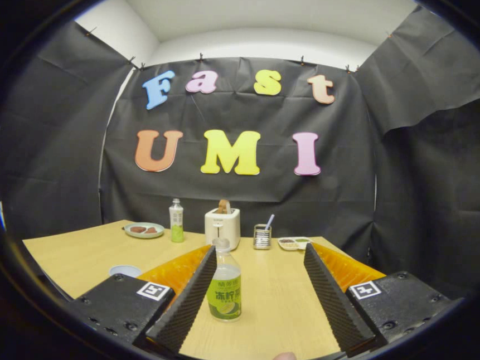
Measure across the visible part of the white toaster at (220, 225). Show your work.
Real size ≈ 14.2 cm
Edges: (204, 225), (240, 225)
Apparent size = 240 - 204 = 36 px
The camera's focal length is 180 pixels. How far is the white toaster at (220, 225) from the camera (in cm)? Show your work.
Distance = focal length · real size / apparent size = 180 · 14.2 / 36 = 71.0 cm
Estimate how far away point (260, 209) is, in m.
0.96
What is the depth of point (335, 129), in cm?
99.2
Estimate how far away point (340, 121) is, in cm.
99.7
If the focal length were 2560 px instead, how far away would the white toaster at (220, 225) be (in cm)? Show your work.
Distance = focal length · real size / apparent size = 2560 · 14.2 / 36 = 1009.8 cm
